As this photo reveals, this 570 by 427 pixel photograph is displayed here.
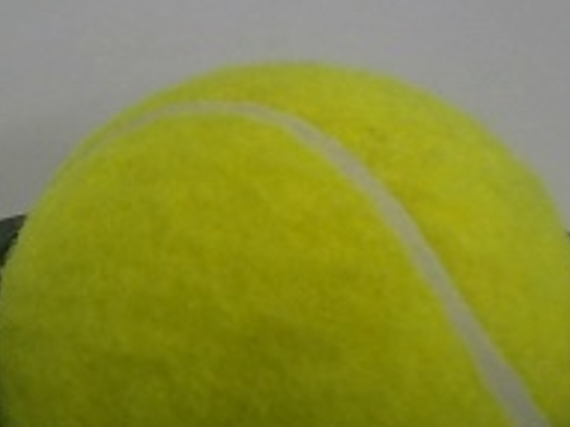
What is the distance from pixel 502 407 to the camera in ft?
0.197

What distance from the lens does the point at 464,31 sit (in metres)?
0.169

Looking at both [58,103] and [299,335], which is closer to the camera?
[299,335]

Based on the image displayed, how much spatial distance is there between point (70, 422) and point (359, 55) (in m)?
0.118

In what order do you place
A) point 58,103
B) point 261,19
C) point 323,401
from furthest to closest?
point 261,19, point 58,103, point 323,401

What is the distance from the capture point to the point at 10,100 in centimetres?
12.3

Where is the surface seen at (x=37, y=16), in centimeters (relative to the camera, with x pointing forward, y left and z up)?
(13.3, 5.2, 4.2)

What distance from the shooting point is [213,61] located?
142 mm

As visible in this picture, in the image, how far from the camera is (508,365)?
6.1 cm

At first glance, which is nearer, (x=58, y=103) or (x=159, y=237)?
(x=159, y=237)

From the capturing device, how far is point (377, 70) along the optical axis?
0.154m

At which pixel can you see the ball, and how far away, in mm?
[296, 341], 55 mm

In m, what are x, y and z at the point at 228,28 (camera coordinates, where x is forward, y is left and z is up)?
(0.147, 0.013, 0.041)

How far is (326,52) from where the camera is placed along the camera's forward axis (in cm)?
15.2

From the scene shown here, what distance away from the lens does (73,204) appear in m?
0.061

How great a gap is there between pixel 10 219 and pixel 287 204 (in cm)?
7.2

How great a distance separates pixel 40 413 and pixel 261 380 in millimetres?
23
